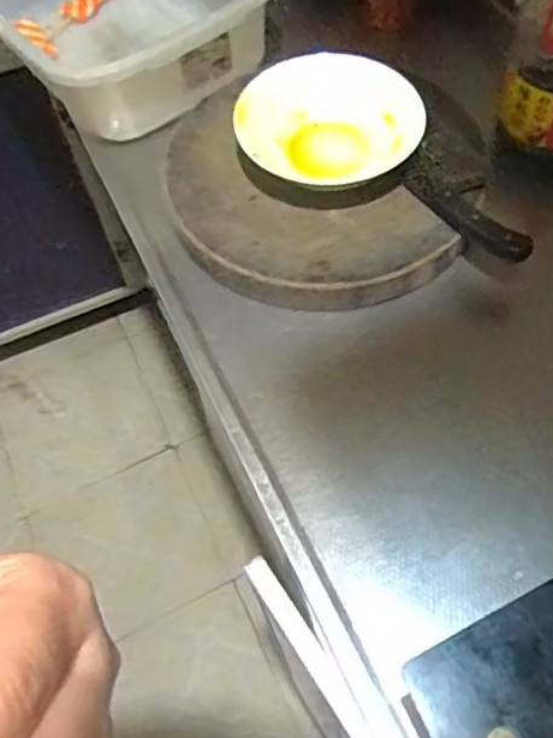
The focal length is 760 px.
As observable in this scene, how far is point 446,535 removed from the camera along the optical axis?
611 millimetres

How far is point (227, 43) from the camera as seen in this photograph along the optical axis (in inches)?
31.91

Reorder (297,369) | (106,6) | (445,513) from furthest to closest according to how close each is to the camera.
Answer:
(106,6)
(297,369)
(445,513)

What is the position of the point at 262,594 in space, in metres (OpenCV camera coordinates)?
(-0.010, 0.194, 0.686)

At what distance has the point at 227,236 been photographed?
732mm

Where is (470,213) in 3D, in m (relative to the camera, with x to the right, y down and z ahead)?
(0.180, -0.144, 0.681)

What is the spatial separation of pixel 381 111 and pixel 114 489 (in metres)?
0.951

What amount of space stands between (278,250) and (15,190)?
0.727 metres

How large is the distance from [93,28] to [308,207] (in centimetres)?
46.0

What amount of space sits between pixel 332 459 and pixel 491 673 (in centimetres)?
22.5

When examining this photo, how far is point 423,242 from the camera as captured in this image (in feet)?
2.294

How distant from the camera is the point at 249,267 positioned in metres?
0.711

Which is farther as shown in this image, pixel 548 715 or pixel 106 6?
pixel 106 6

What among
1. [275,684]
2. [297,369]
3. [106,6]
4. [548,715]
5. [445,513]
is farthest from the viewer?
[275,684]

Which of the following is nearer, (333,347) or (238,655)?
(333,347)

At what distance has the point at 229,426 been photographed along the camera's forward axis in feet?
2.205

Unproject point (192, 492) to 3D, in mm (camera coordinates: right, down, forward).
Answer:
(-152, 225, 1459)

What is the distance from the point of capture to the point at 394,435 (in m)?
0.656

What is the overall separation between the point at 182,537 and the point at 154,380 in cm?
31.3

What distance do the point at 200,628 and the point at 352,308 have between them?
2.615 ft

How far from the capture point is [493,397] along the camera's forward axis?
2.180 ft

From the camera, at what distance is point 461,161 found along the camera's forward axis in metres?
0.733

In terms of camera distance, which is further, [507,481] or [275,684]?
[275,684]
